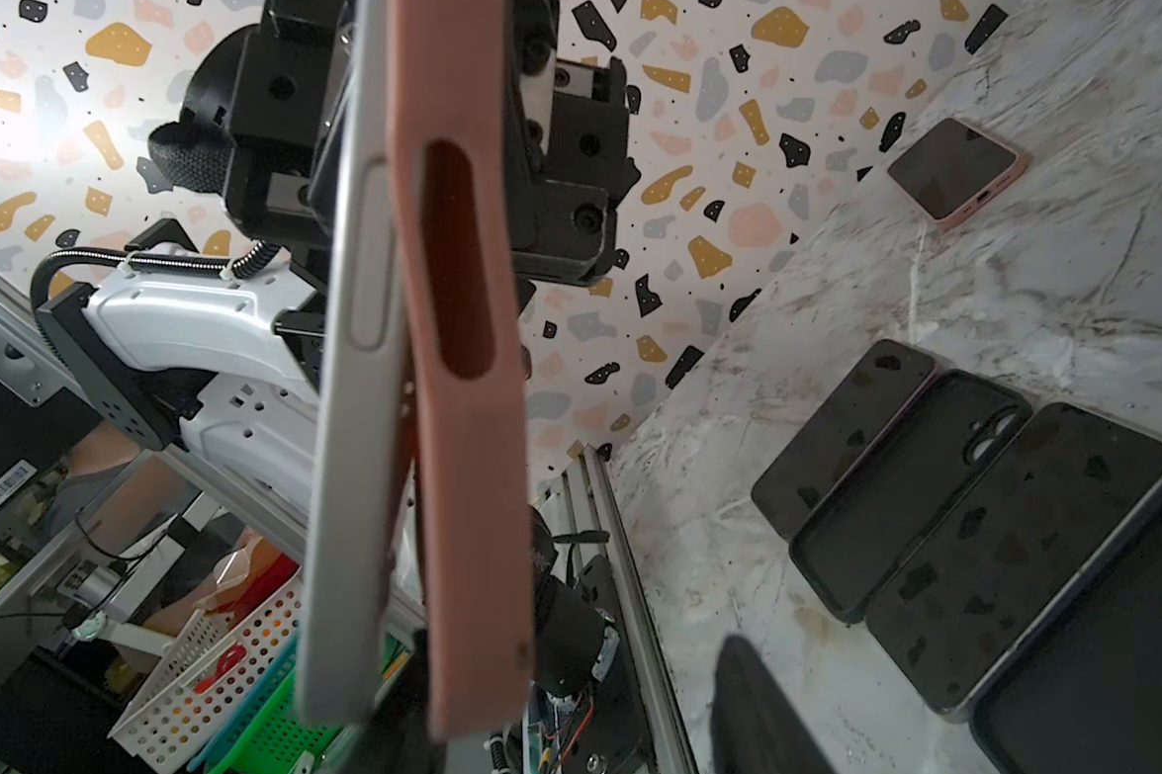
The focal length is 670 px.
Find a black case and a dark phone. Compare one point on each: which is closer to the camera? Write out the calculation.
Black case: pixel (942, 440), depth ≈ 38.2 cm
Dark phone: pixel (889, 375), depth ≈ 45.1 cm
Compare the depths: 38.2 < 45.1
Closer to the camera: black case
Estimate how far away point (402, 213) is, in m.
0.063
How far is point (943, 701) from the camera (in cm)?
28.6
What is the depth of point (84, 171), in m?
0.715
